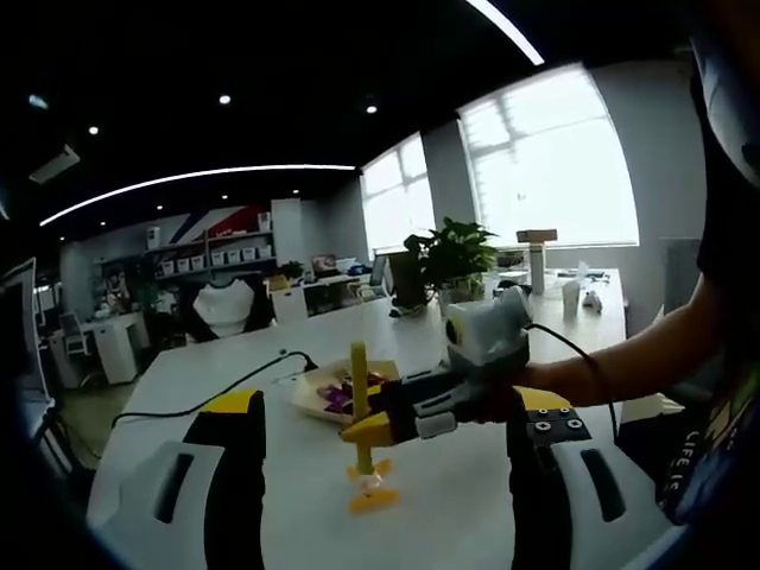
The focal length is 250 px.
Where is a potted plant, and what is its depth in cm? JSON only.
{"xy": [455, 258], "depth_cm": 89.7}
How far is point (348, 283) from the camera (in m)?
3.17
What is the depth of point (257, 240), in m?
4.52
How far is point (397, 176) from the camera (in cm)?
354.1
